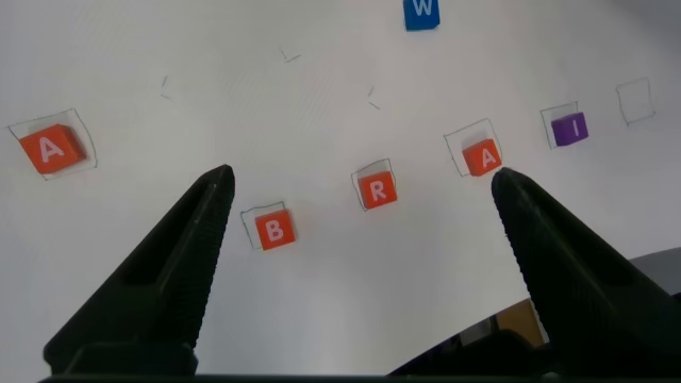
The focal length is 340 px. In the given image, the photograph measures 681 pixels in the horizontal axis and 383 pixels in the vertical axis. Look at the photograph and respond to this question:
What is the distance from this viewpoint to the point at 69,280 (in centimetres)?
28.3

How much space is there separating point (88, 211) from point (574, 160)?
1.624ft

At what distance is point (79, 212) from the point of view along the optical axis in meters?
0.28

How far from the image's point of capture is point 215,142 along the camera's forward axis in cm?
30.3

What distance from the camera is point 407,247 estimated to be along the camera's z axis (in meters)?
0.35

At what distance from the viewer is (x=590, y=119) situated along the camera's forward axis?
39.4 cm

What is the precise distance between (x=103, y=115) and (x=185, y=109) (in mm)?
65

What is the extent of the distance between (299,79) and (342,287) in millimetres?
202

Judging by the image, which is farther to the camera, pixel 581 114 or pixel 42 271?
pixel 581 114

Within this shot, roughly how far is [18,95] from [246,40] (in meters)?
0.18

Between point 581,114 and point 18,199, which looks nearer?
point 18,199

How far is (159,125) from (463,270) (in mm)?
329

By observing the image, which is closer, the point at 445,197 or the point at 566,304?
the point at 566,304

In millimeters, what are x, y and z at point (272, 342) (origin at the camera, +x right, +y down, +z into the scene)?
(-58, 143, 323)

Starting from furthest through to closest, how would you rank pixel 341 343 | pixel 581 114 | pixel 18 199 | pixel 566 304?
pixel 581 114 → pixel 341 343 → pixel 18 199 → pixel 566 304

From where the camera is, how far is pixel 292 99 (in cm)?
31.5

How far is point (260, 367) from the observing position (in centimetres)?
32.2

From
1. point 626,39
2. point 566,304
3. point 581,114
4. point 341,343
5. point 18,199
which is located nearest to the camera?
point 566,304

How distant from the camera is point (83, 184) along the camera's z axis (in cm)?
28.1

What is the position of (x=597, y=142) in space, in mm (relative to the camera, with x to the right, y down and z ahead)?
(309, -57, 398)

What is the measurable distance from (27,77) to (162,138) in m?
0.11

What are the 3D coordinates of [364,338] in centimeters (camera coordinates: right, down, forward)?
(3.1, 14.9, 34.4)

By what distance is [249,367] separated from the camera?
1.048ft
